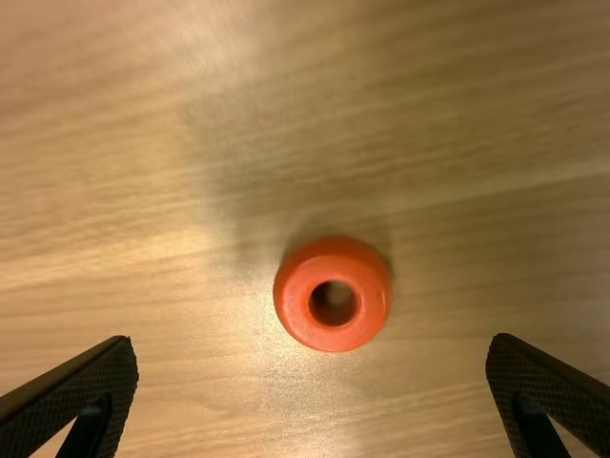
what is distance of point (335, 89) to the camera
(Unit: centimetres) about 13.2cm
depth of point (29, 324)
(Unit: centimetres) about 16.1cm
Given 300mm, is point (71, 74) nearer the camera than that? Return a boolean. true
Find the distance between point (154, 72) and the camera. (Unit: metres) about 0.134m
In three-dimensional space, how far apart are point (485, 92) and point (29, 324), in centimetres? about 20.7cm
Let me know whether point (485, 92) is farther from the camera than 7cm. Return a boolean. true
